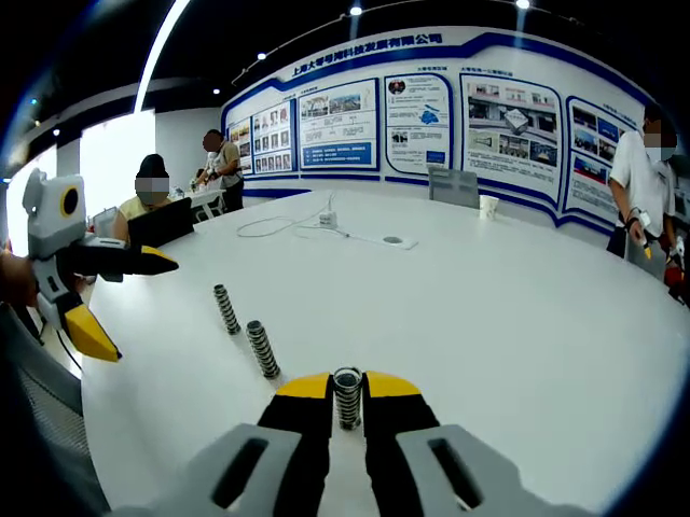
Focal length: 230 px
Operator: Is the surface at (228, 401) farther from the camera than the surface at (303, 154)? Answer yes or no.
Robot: no
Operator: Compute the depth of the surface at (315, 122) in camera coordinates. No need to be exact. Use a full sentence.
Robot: The depth of the surface at (315, 122) is 8 feet.
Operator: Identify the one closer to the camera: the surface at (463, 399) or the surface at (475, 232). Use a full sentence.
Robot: Measured from the camera, the closer of the surface at (463, 399) and the surface at (475, 232) is the surface at (463, 399).
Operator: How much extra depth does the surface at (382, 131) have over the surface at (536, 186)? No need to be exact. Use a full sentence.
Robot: Relative to the surface at (536, 186), the surface at (382, 131) is further back by 2 feet.
